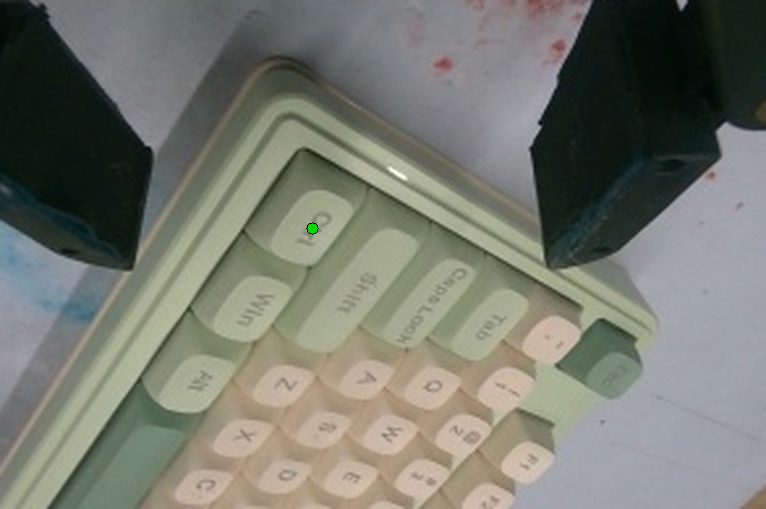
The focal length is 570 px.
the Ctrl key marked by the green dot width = 17 mm
